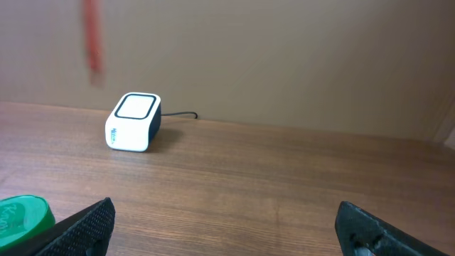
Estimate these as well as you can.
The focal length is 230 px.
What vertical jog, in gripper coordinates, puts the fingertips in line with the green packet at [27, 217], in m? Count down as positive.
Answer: 0.089
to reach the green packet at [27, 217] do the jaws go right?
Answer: Nope
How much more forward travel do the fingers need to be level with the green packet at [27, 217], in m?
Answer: 0.081
